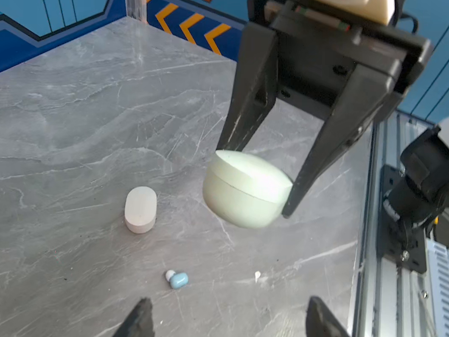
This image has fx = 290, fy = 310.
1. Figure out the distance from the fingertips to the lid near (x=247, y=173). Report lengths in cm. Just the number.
5.2
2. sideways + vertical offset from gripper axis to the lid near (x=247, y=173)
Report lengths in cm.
right 0.9, up 2.4
